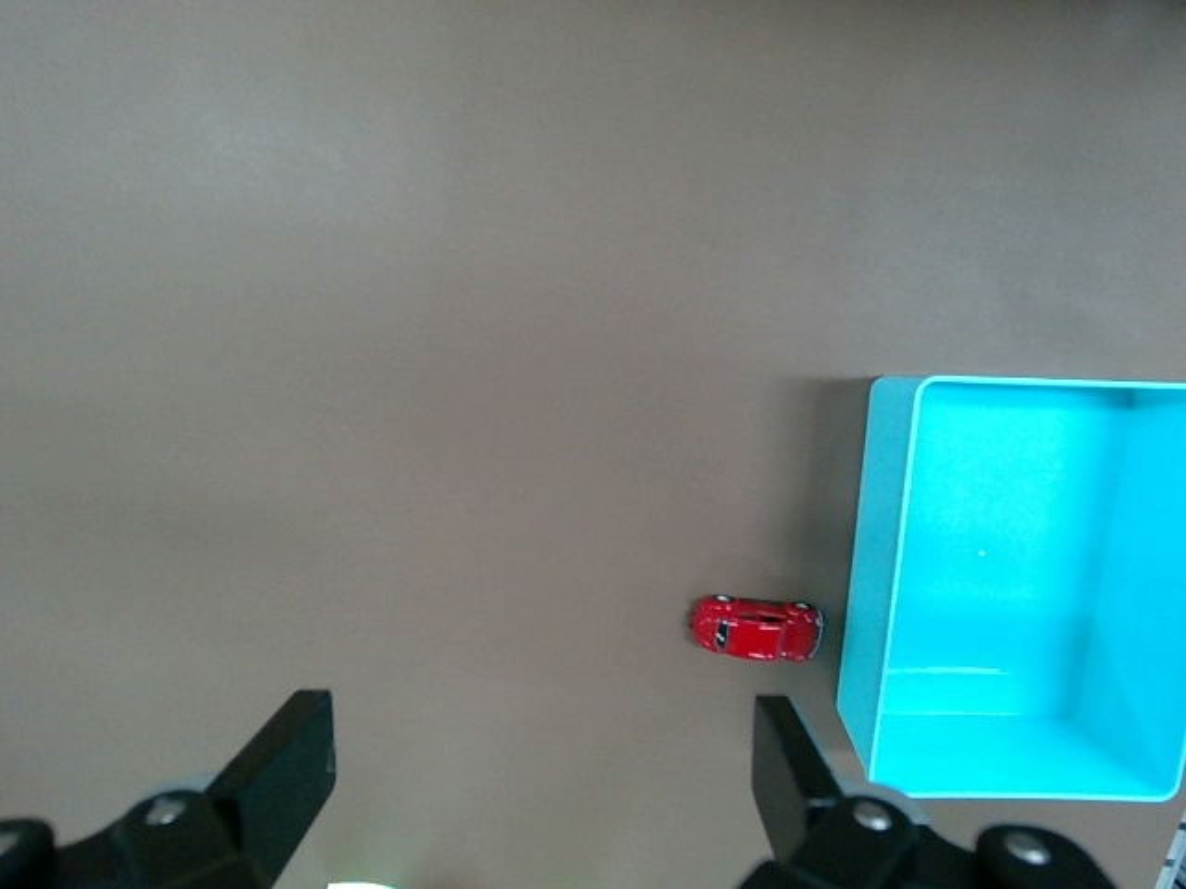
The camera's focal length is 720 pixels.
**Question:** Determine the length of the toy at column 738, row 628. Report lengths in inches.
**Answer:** 4.4 inches.

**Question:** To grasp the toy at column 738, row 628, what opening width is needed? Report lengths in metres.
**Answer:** 0.046 metres.

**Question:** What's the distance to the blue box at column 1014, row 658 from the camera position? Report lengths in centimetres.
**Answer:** 63.0 centimetres.

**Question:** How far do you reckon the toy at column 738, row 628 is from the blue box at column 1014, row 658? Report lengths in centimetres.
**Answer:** 26.2 centimetres.

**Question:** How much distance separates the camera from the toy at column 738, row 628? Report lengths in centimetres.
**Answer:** 58.4 centimetres.

